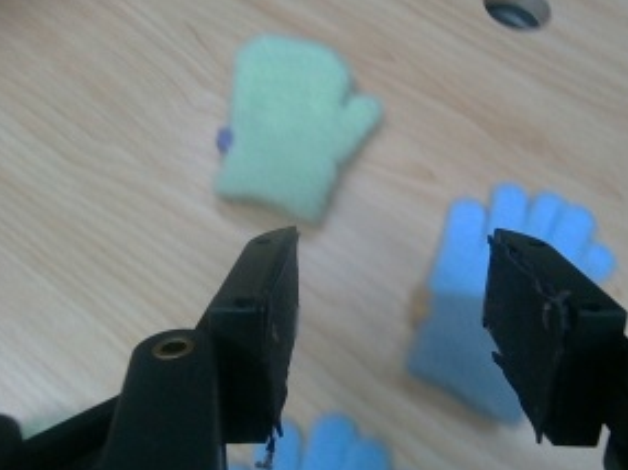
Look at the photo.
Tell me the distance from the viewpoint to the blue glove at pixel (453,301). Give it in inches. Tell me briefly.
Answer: Looks like 9.1 inches.
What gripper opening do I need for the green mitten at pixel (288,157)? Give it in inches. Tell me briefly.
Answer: 3.0 inches wide.
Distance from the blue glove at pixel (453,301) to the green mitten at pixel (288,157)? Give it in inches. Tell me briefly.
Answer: roughly 4.4 inches
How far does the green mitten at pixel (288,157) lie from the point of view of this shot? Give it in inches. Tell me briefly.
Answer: Somewhere near 9.7 inches.
